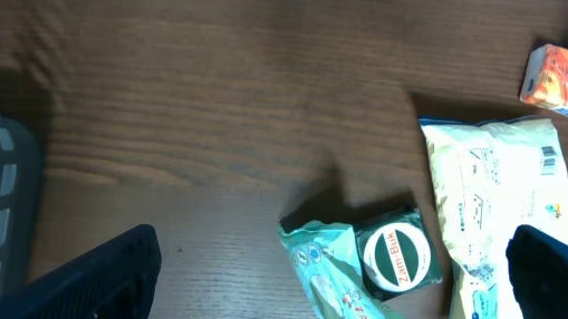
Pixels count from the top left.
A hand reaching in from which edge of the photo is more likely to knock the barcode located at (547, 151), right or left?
right

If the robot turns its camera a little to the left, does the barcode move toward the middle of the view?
no

